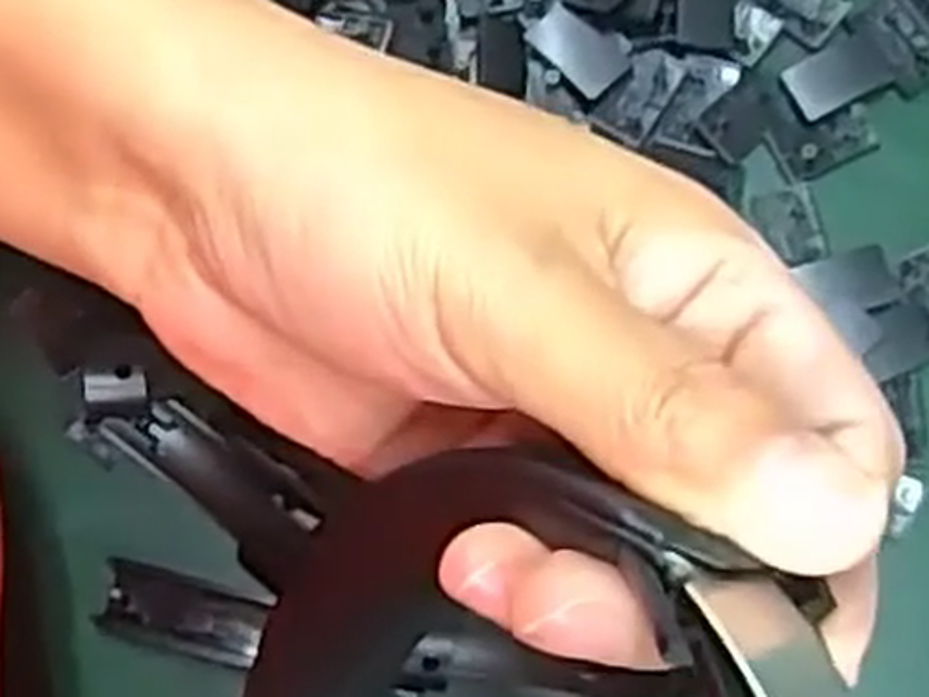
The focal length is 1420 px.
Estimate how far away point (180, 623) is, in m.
0.327
